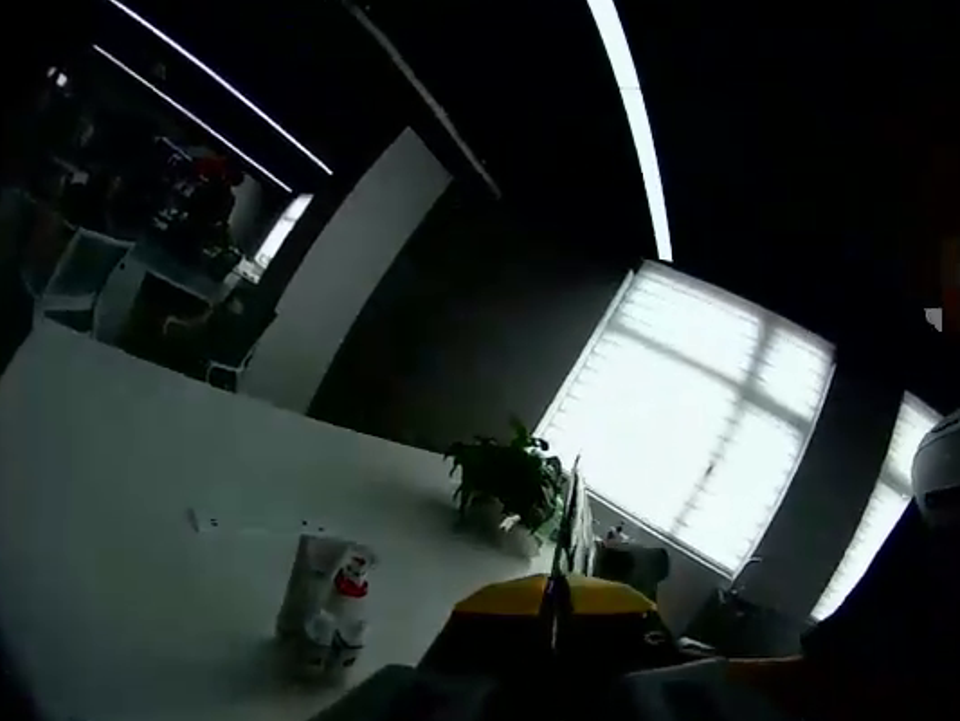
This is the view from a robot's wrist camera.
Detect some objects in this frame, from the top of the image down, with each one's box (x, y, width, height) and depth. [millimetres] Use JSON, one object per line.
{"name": "green potted plant", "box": [445, 420, 121, 133], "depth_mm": 1133}
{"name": "white power strip", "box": [189, 507, 155, 32], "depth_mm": 451}

